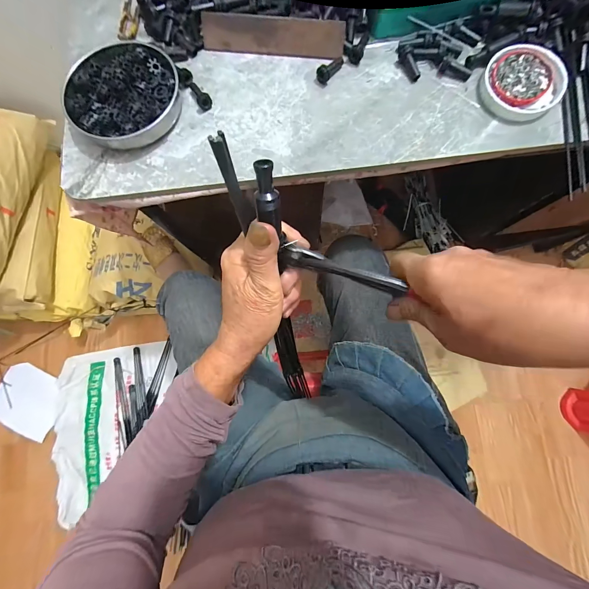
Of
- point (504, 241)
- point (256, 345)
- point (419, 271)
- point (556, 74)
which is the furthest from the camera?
point (504, 241)

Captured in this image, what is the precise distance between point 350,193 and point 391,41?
70.3 cm

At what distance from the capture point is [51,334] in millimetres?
1119

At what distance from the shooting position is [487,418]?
3.420 feet

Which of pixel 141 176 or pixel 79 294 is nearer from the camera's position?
pixel 141 176

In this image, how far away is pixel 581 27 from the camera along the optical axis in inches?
13.75

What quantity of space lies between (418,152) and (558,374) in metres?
1.162

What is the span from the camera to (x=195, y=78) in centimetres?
37.9

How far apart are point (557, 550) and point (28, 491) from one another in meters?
1.957

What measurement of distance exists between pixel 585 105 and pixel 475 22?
0.547 feet

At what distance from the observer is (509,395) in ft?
3.427

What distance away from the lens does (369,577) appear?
144 millimetres

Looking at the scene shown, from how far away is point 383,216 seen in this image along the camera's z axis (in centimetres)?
113.8

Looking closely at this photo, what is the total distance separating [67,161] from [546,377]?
1468mm

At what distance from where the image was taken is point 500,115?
1.140ft

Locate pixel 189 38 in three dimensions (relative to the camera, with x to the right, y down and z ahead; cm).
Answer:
(-14.1, -34.5, 38.6)

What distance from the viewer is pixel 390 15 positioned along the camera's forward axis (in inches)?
14.35

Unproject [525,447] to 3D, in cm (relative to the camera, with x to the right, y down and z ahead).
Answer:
(83.0, 55.0, 103.0)

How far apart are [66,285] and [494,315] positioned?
1288 mm

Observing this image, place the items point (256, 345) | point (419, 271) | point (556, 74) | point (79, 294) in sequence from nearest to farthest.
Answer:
point (419, 271)
point (256, 345)
point (556, 74)
point (79, 294)

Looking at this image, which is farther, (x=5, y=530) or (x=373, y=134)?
(x=5, y=530)

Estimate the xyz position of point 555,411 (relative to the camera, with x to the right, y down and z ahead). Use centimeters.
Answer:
(94.8, 42.5, 104.0)
